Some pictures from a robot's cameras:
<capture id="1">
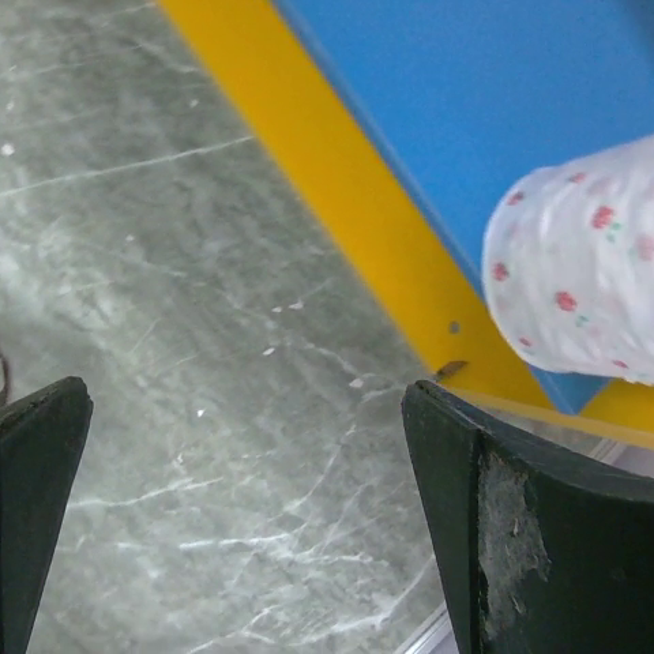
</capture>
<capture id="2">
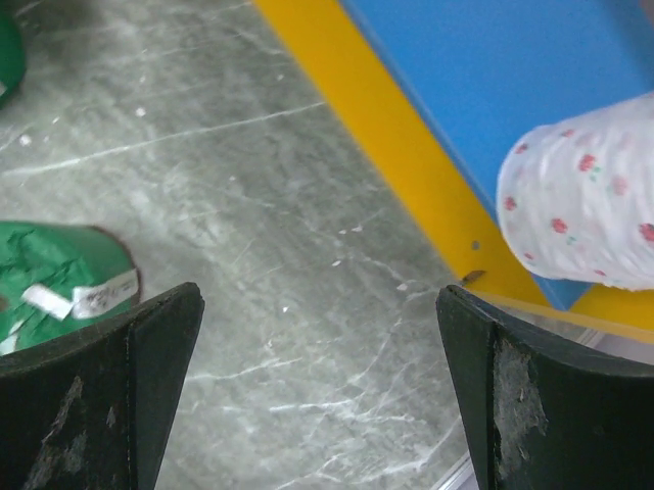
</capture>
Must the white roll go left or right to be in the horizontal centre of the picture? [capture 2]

left

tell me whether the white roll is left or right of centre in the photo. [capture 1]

right

